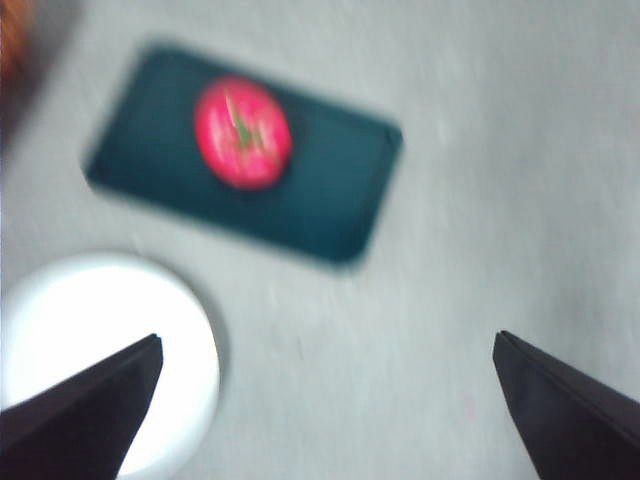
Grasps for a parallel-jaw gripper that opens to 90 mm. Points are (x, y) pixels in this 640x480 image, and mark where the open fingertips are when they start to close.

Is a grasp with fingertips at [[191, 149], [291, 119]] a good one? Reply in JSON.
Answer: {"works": true}

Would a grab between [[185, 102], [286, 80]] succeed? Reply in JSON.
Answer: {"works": false, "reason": "slips"}

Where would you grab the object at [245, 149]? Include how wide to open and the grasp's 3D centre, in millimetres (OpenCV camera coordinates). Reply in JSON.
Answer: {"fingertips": [[192, 147], [297, 133]], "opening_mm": 90, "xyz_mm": [-71, -85, 389]}

